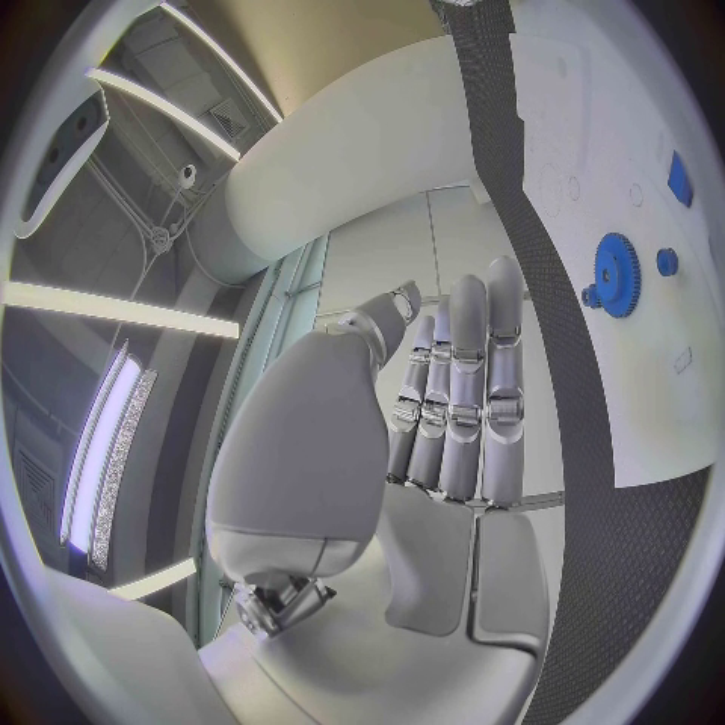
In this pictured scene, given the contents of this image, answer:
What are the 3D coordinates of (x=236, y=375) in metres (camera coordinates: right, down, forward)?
(-0.967, 0.056, 1.355)

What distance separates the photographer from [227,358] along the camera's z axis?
1.280 m

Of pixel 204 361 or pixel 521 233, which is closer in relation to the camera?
pixel 521 233

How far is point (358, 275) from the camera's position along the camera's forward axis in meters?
1.401

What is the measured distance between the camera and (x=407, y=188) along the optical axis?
3.513 feet

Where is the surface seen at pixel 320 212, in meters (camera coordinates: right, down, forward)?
(-0.302, -0.833, 1.221)

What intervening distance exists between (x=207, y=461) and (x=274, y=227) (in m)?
1.334

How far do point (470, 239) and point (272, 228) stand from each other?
137.5 centimetres

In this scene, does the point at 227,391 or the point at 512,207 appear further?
the point at 227,391

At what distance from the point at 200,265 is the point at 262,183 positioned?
88.2cm

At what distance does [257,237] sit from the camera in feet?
4.303

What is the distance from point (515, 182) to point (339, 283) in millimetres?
1297

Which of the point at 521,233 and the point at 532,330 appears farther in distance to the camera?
the point at 532,330

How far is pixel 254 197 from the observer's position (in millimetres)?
1059

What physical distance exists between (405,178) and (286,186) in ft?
2.393

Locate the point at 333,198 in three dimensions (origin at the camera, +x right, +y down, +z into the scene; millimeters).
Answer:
(-209, -857, 1137)

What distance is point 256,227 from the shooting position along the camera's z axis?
1.236 m

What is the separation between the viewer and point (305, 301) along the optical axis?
1.807 metres

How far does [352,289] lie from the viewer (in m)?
1.370

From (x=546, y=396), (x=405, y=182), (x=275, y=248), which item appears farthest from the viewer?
(x=275, y=248)

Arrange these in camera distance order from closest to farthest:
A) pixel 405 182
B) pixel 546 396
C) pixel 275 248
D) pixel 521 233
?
pixel 521 233 < pixel 546 396 < pixel 405 182 < pixel 275 248

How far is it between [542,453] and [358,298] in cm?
123.3

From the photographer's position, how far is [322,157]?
90.8 cm
